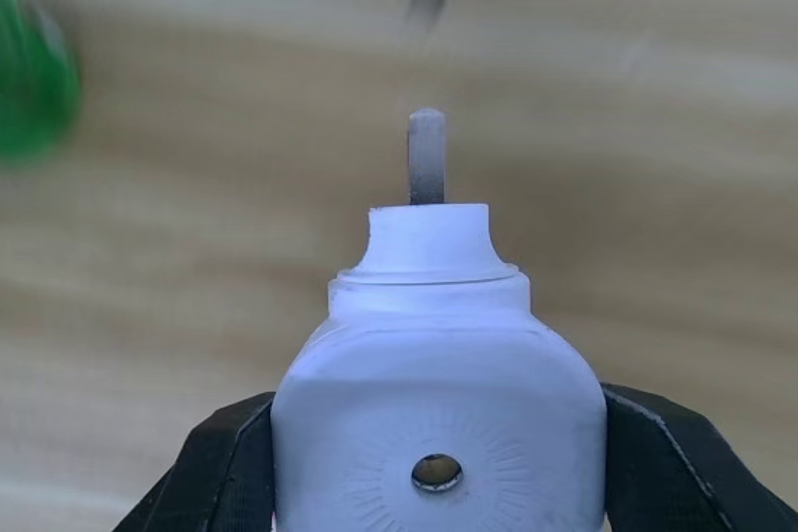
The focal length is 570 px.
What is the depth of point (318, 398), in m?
0.09
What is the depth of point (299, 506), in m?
0.09
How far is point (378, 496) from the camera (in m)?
0.09
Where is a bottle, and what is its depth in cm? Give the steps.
Position in the image: (438, 419)
Opposite edges: (272, 420), (604, 415)
Size in the image = sqrt((604 - 272)^2 + (420 - 415)^2) = 332 px
Actual size: about 5.4 cm
Distance = focal length * actual size / size in the image = 570 * 5.4 / 332 = 9.3 cm
